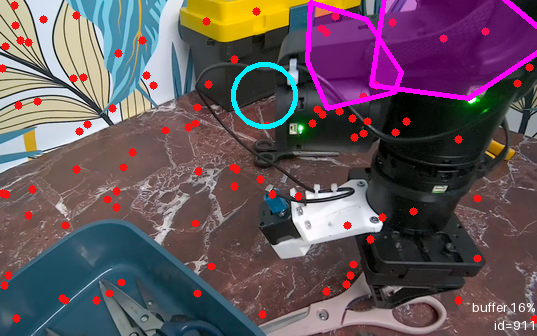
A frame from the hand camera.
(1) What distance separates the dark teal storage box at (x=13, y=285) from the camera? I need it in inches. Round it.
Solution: 8 in
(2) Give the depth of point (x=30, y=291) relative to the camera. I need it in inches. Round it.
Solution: 8 in
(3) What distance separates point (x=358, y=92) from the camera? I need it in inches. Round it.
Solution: 7 in
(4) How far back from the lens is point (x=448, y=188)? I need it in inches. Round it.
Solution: 7 in
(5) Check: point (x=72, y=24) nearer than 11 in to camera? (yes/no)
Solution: No
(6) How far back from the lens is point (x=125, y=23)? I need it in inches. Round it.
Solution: 20 in
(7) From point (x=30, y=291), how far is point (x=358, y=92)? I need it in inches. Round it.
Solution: 12 in
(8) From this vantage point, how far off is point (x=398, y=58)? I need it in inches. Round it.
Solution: 6 in
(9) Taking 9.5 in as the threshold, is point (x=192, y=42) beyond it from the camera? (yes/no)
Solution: Yes
